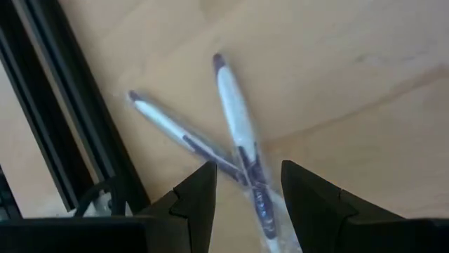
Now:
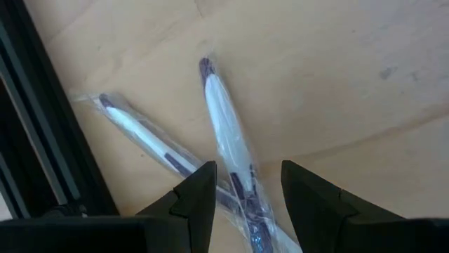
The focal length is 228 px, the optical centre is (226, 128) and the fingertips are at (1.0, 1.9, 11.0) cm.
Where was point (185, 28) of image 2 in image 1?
[200, 31]
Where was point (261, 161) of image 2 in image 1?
[265, 138]
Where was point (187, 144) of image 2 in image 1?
[204, 127]
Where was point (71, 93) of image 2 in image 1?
[105, 91]
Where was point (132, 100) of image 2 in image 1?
[156, 93]
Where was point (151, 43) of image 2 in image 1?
[170, 46]
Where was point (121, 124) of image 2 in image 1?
[146, 114]
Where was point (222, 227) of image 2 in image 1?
[232, 198]
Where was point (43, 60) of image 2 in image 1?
[84, 65]
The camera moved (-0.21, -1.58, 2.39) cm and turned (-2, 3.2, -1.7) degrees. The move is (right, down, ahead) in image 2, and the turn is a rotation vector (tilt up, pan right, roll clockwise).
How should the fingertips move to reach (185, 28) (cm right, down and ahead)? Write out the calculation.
In image 1: (200, 31)
Lens distortion: small
With the camera's turn undone = (200, 31) rotated by (2, -3.2, 1.7) degrees = (190, 20)
Disparity in y = 20 − 28 = -8 px, too small to triangulate
Depth by eye ≈ 12.3 cm
Right of the camera = (x − centre x) × depth ÷ focal length = (185 − 226) × 12.3 ÷ 228 = -2.2 cm
Down from the camera = (y − centre y) × depth ÷ focal length = (28 − 128) × 12.3 ÷ 228 = -5.4 cm
From the fingertips = (right, down, depth) − fingertips = (-2.2, -5.4, 12.3) − (1.0, 1.9, 11.0) = (-3.2, -7.3, 1.3) cm
Between the fingers? no
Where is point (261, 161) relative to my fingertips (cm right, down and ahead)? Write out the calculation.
In image 1: (265, 138)
Lens distortion: small
With the camera's turn undone = (265, 138) rotated by (2, -3.2, 1.7) degrees = (252, 131)
Disparity in y = 131 − 161 = -30 px
Pixels from centre = 131 − 128 = 3 px
Depth = (focal length × move down − pixels from centre × move ahead) ÷ disparity = (228 × (-1.58) − 3 × 2.39) ÷ (-30) = (-360.24 − 7.17) ÷ (-30) = -367.41 ÷ (-30) = 12.2 cm
Right of the camera = (x − centre x) × depth ÷ focal length = (261 − 226) × 12.2 ÷ 228 = 1.9 cm
Down from the camera = (y − centre y) × depth ÷ focal length = (161 − 128) × 12.2 ÷ 228 = 1.8 cm
From the fingertips = (right, down, depth) − fingertips = (1.9, 1.8, 12.2) − (1.0, 1.9, 11.0) = (0.9, -0.1, 1.2) cm
Between the fingers? maybe
